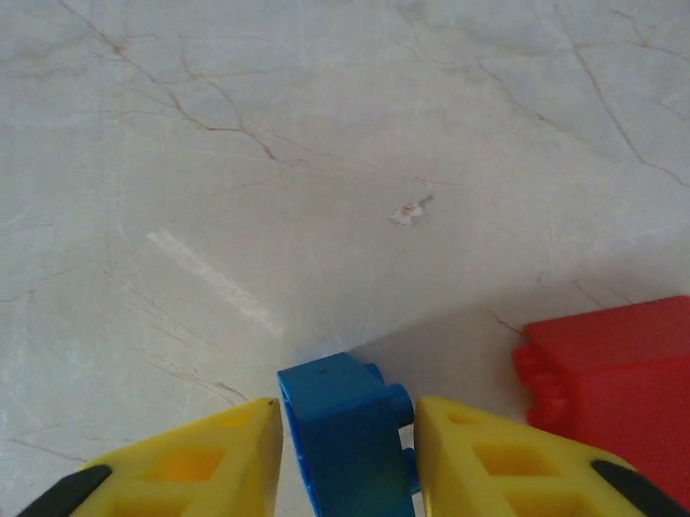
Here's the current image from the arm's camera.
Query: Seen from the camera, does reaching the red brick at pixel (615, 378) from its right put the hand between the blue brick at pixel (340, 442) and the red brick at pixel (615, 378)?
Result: No
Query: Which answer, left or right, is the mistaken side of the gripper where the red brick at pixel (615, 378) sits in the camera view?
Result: Left
